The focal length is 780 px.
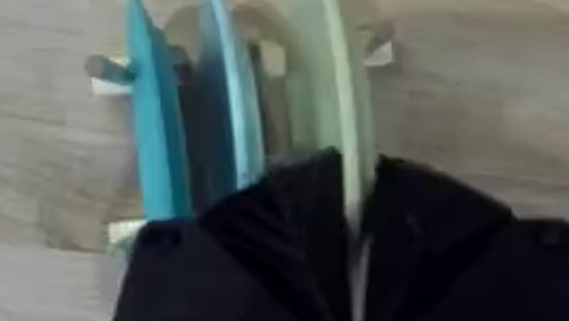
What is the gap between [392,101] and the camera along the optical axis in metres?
0.345

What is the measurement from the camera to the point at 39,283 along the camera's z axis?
0.342 meters

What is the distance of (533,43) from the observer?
0.347 meters

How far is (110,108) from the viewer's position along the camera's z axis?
1.117 feet

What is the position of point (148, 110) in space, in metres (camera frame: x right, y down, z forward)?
(-0.040, -0.015, 0.235)

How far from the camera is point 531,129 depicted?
34.9 cm

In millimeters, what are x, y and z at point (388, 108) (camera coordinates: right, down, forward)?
(46, -23, 345)

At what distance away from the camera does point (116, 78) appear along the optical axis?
1.046 ft

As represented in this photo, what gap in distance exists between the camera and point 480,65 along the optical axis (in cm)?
34.7

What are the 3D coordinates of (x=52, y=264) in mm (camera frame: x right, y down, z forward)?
(-97, 43, 342)

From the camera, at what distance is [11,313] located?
0.342 meters

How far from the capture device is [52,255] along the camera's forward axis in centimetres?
34.2
